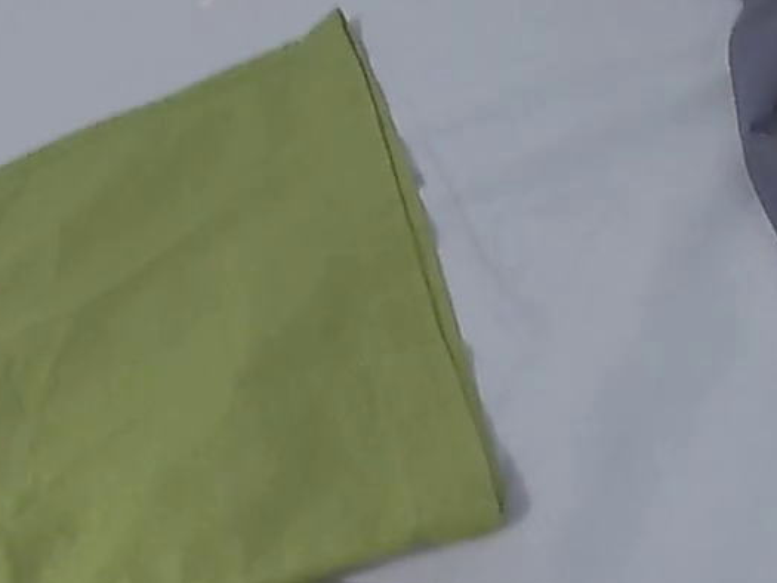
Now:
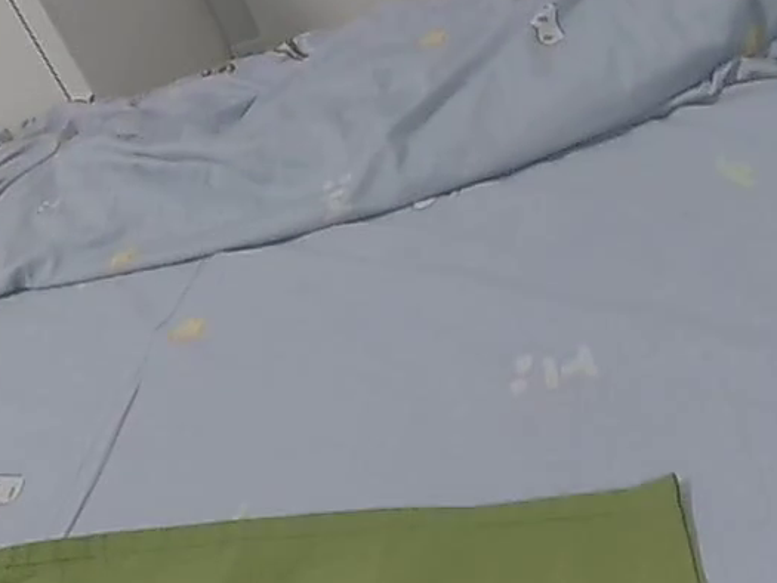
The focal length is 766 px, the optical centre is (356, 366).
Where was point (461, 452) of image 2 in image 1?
[156, 63]
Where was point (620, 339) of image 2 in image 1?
out of view
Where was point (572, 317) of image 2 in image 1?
out of view
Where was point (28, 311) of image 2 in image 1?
out of view
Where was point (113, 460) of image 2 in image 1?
out of view
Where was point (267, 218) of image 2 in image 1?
out of view
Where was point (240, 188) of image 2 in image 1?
out of view
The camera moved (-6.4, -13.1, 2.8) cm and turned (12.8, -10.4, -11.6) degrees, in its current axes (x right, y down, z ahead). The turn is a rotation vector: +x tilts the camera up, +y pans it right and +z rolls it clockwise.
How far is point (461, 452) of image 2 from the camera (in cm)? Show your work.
In image 1: (156, 63)
Lens distortion: too large to triangulate
Depth by eye ~ 40.9 cm
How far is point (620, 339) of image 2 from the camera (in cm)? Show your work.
In image 1: out of view, so can't triangulate
Depth by eye ~ 42.6 cm
